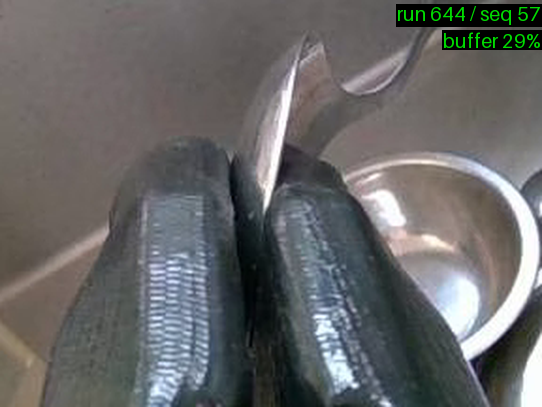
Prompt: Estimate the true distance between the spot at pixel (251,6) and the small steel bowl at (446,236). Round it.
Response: Approx. 15 cm

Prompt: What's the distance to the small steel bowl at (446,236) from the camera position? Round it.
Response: Approx. 36 cm

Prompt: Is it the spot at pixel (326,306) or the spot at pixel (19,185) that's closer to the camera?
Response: The spot at pixel (326,306)

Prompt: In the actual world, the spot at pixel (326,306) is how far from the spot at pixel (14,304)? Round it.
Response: Approx. 40 cm

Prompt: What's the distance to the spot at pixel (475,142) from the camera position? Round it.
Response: Approx. 40 cm

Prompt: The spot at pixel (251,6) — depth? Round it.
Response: Approx. 39 cm

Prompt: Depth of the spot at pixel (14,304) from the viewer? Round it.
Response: Approx. 43 cm

